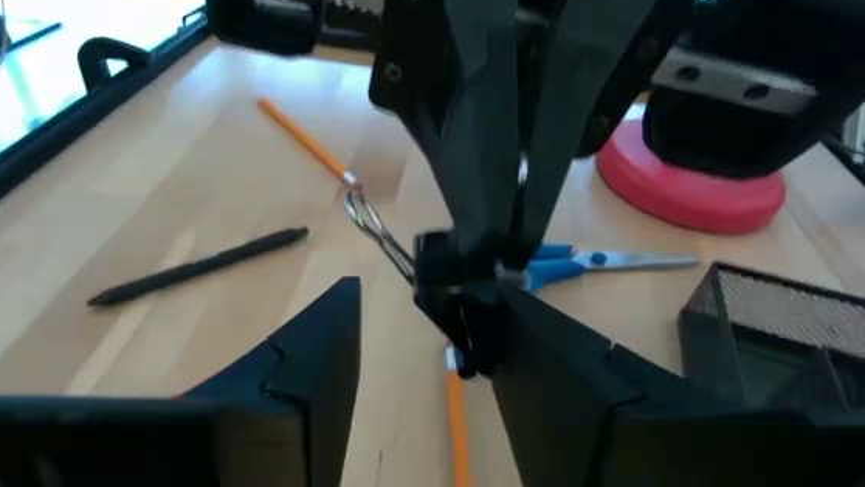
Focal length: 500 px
[INFO] the pencil seen at (267, 106) L/R: left
[INFO] tool tip to the pencil seen at (267, 106) along axis: 41.6 centimetres
[INFO] the black pen seen at (284, 238) left/right from fingers: left by 7.3 centimetres
[INFO] the black pen seen at (284, 238) camera range: 35.3 centimetres
